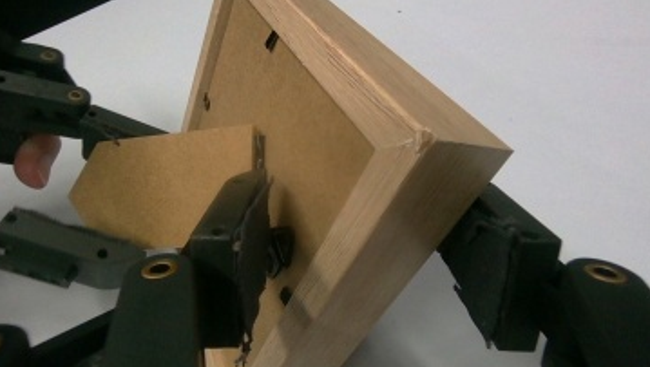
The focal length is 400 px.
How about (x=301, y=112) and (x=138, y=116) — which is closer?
(x=301, y=112)

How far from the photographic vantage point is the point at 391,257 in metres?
0.074

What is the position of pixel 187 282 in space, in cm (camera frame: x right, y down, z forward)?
(-2.1, 1.6, 6.1)

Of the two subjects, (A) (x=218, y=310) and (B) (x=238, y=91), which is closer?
(A) (x=218, y=310)

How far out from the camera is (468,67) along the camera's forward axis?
243 mm

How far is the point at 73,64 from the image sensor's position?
34.2 centimetres

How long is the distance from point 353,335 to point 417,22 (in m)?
0.255

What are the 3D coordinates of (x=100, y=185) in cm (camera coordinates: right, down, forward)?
(-8.2, 0.1, 14.2)

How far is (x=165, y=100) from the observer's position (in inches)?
10.99

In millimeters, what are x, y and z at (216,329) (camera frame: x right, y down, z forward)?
(-20, 27, 71)

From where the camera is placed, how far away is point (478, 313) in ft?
0.253

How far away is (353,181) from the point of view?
0.241 feet

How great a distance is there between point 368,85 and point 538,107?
182 millimetres

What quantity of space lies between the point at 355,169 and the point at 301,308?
3.0cm

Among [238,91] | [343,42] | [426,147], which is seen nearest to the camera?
[426,147]

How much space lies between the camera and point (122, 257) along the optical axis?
4.55 inches

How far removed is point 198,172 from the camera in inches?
4.71

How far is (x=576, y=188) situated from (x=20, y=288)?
0.891ft

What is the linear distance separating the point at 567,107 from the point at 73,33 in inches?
17.05

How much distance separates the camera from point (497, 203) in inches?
3.08

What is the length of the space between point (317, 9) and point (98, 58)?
323 mm

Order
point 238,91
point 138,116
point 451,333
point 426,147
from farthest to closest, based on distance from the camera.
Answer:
point 138,116, point 451,333, point 238,91, point 426,147

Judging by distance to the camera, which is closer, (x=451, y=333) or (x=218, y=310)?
(x=218, y=310)
